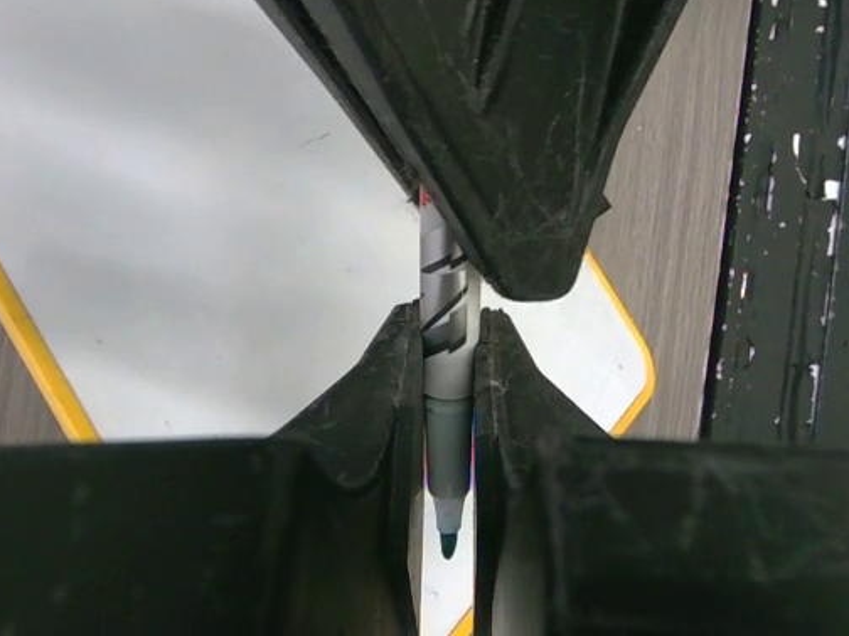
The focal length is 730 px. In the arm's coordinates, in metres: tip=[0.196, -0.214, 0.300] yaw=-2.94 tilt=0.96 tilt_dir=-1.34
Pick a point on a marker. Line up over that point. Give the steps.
Marker: pixel (450, 283)
Where the gripper would land: (473, 306)
Error right in the image ≈ 0.003 m
Error up in the image ≈ 0.008 m
Image right, in the arm's axes = (cos(yaw), sin(yaw)) = (cos(-2.94), sin(-2.94)) = (-0.980, -0.200)
Image up, in the arm's axes = (-sin(yaw), cos(yaw)) = (0.200, -0.980)
Move = error right * image right + error up * image up = 0.003 * (-0.980, -0.200) + 0.008 * (0.200, -0.980) = (-0.001, -0.008) m
New position = tip + move = (0.196, -0.214) + (-0.001, -0.008) = (0.195, -0.222) m
Length of the move = sqrt((-0.001)^2 + (-0.008)^2) = 0.008 m
Lined up to begin with (within 0.02 m)? 0.008 < 0.02, so yes
